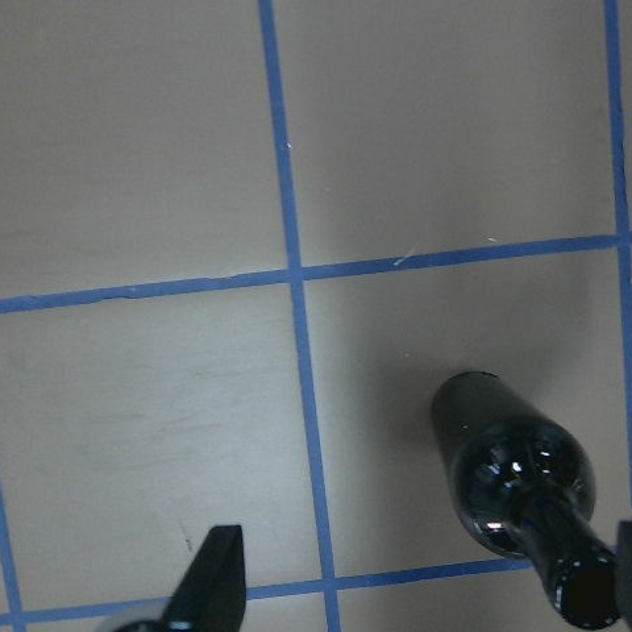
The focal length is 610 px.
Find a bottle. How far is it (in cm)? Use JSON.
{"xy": [520, 474], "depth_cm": 28.7}
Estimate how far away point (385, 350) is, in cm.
45.1
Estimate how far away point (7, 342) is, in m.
0.444
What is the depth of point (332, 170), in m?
0.437
